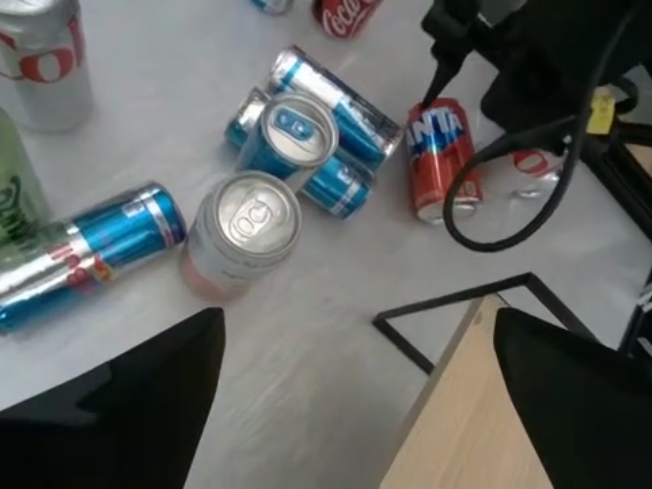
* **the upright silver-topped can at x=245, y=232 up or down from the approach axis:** Down.
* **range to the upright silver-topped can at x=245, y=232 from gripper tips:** 0.160 meters.
